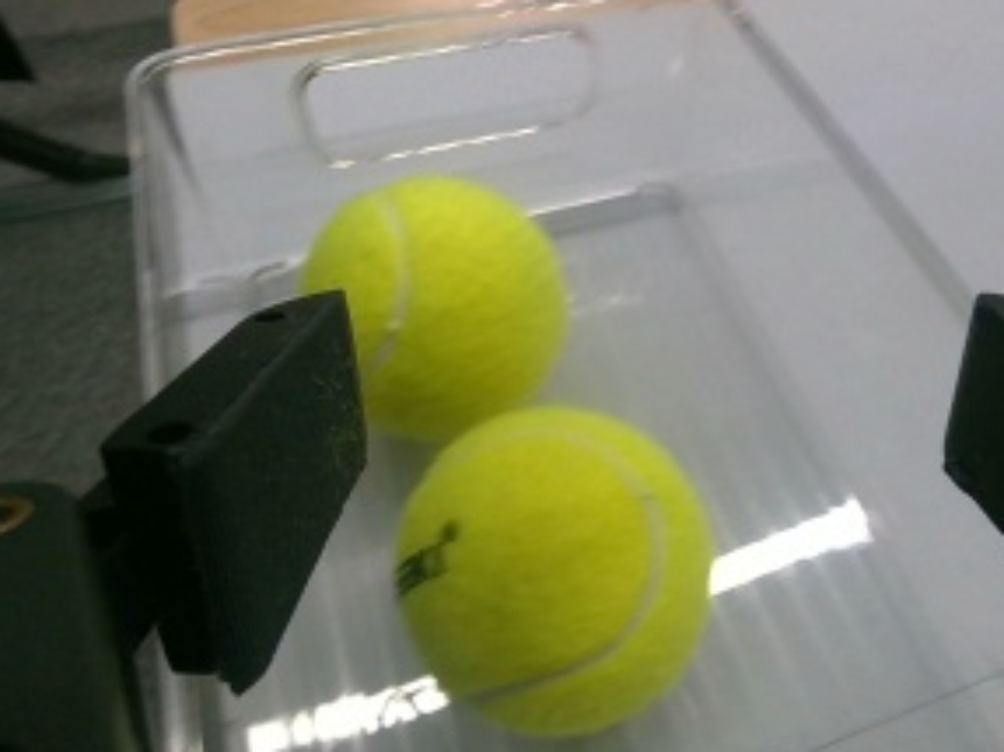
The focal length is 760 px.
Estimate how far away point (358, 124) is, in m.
0.28
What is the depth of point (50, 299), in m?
1.06
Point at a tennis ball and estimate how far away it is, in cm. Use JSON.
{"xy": [554, 540], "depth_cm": 14.5}
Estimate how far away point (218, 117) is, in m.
0.28
